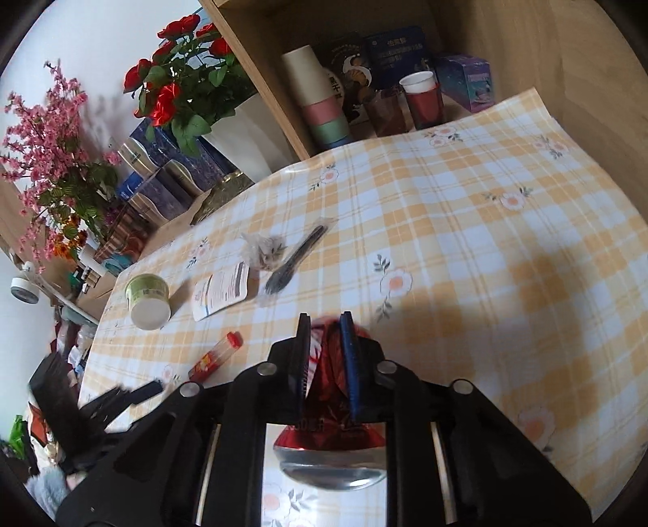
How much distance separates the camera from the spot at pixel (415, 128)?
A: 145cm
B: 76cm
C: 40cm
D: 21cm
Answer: C
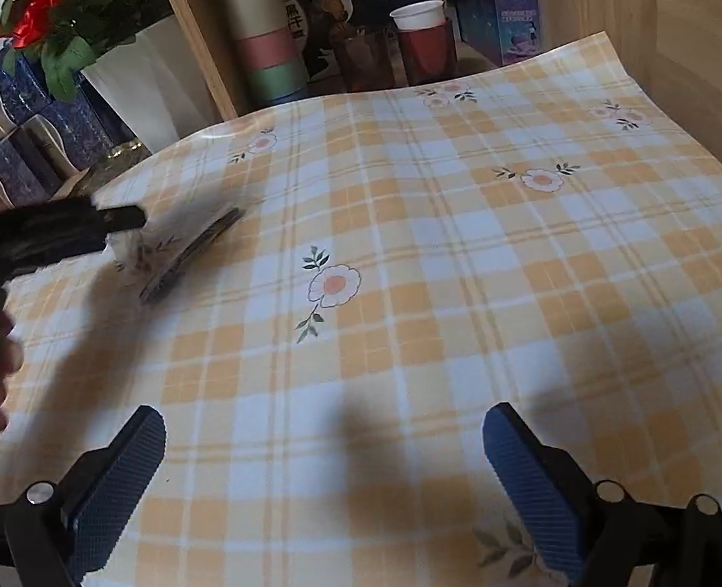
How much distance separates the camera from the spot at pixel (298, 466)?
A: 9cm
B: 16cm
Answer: B
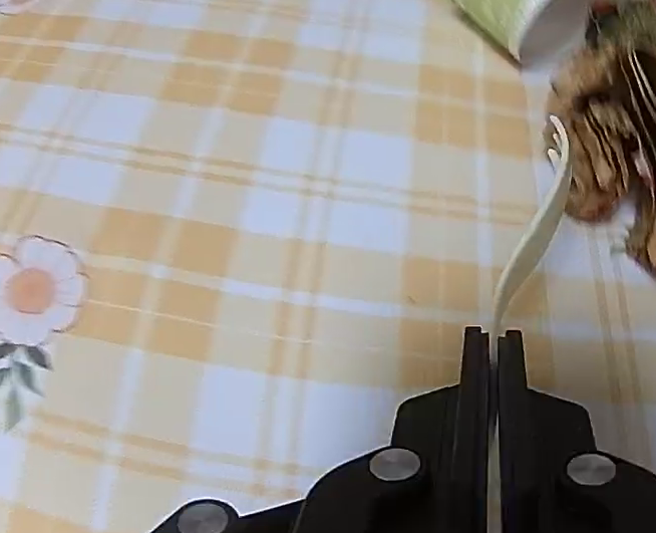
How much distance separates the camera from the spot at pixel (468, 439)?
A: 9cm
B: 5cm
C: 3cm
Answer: A
